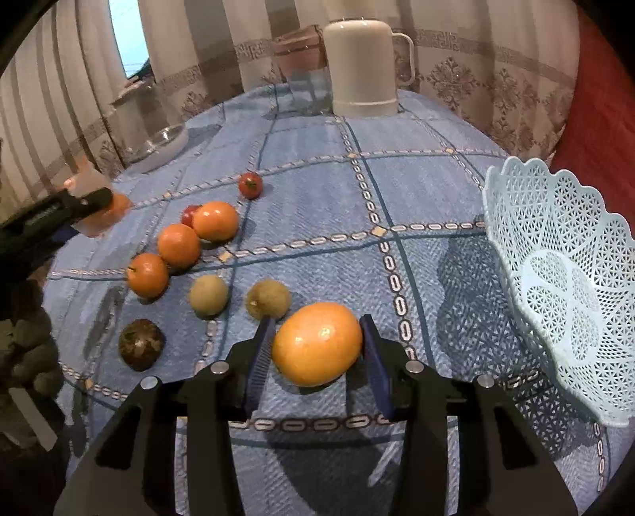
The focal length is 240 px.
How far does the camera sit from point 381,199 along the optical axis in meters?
0.207

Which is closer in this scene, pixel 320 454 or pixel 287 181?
pixel 320 454

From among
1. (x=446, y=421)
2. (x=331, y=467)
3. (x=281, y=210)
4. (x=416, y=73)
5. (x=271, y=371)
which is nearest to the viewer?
(x=446, y=421)

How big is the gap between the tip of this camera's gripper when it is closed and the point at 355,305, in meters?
0.031

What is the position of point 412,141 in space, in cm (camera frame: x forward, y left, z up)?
(27.3, -12.8, 15.5)

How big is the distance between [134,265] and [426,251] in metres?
0.230

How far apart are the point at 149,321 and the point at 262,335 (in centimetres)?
11.3

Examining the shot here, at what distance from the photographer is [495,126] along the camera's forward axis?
0.509 m

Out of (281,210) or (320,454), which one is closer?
(320,454)

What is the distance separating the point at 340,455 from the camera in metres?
0.088

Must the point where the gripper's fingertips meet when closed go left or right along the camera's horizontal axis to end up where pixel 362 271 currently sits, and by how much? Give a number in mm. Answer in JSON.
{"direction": "right", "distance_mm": 31}

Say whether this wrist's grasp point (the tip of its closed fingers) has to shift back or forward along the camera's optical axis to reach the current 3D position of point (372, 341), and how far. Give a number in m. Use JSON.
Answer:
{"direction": "back", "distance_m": 0.036}

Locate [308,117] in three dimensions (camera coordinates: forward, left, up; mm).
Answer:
(389, 11, 258)

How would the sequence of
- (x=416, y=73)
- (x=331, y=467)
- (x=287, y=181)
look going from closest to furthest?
(x=331, y=467) → (x=287, y=181) → (x=416, y=73)

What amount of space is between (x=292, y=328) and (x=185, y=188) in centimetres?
28.2

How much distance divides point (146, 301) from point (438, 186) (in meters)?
0.294

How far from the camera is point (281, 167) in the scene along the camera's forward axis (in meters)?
0.273

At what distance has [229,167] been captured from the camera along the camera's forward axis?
300 mm

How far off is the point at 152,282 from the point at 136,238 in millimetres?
128

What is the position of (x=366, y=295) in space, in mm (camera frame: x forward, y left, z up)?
(150, -32, -22)

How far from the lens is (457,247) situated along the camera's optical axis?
0.528 feet

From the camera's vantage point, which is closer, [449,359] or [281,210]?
[449,359]

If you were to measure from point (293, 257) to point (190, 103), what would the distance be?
23.67 inches

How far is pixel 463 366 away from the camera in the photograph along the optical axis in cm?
10.8

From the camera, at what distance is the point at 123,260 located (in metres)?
0.223

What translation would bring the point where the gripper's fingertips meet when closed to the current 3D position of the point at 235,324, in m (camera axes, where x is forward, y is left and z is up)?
(0.024, 0.054, -0.006)

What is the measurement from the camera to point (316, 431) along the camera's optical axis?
0.326 feet
